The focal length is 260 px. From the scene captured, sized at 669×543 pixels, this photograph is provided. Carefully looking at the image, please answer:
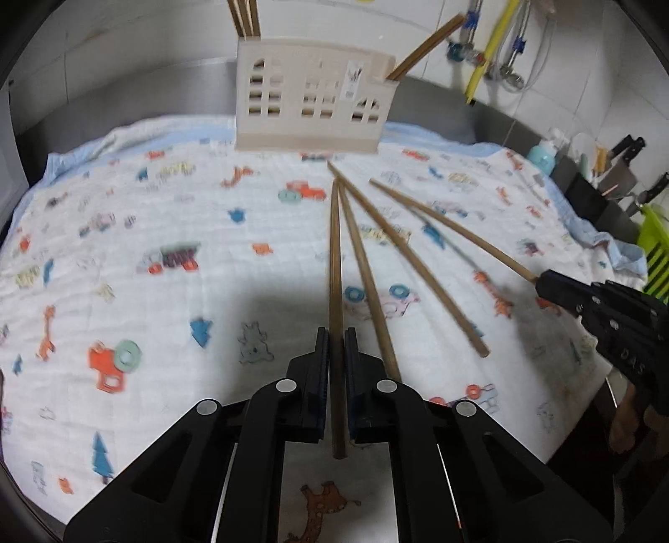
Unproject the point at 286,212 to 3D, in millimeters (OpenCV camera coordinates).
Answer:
(-44, -50, 214)

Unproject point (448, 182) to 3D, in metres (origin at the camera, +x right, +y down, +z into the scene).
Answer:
(0.153, -0.121, 0.316)

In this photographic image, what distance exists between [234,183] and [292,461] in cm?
23.7

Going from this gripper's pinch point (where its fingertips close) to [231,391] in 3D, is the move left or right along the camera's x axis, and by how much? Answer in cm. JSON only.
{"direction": "left", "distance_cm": 5.6}

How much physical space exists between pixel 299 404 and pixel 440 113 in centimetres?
55.0

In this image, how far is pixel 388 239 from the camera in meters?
0.213

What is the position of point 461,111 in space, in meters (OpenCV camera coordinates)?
(0.265, -0.340, 0.427)

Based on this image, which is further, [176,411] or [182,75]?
[182,75]

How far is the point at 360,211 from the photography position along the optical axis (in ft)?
0.761

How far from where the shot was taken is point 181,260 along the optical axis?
6.41 inches

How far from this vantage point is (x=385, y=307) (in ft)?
0.554

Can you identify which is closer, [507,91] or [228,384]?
[228,384]

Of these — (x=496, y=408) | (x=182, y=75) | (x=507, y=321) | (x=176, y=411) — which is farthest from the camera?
(x=182, y=75)

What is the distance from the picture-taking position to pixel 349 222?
0.216 metres

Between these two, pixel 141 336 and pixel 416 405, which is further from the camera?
pixel 141 336

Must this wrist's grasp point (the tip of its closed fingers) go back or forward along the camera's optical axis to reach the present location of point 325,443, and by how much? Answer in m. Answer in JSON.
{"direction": "back", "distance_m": 0.021}

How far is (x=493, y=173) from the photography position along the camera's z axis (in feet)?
1.310

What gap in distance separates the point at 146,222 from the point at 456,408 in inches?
9.80

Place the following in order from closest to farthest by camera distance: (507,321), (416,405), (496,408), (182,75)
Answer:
(416,405)
(496,408)
(507,321)
(182,75)

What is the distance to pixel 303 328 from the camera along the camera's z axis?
0.150m

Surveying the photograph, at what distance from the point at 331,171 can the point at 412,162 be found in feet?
0.443

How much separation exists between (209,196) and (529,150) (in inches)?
26.41

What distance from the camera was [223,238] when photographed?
0.601 feet

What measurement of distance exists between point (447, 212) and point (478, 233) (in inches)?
1.65

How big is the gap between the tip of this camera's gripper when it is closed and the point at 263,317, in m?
0.049

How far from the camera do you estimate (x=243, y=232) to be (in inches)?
7.51

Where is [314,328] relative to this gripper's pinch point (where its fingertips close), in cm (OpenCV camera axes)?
(-1.3, 0.0, 2.1)
